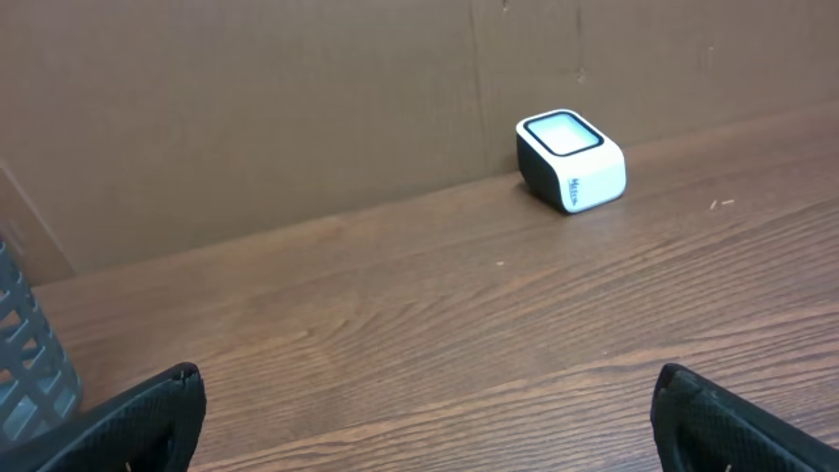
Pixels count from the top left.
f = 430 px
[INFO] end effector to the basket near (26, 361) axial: 13.2 cm.
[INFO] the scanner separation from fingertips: 43.7 cm.
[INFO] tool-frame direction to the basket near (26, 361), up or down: Down.
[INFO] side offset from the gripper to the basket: Left by 24.8 cm.
